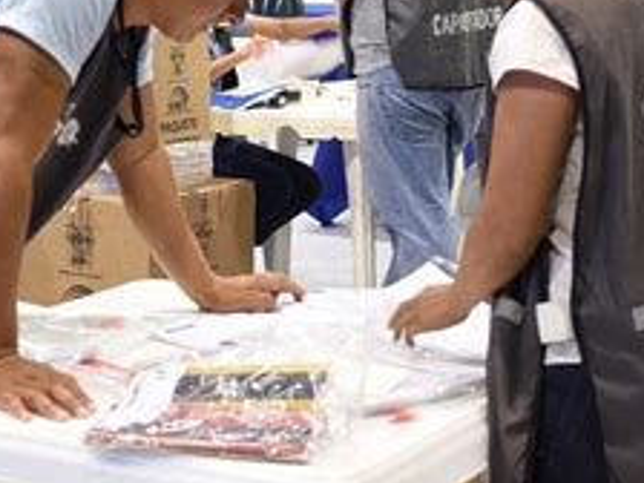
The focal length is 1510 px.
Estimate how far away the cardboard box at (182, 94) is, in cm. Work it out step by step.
Edges: (165, 35), (167, 142)
Physical size: about 24.8 cm
Apparent size = sqrt((167 - 165)^2 + (142 - 35)^2) = 107 px
Depth = focal length * physical size / apparent size = 1510 * 24.8 / 107 = 350.0 cm
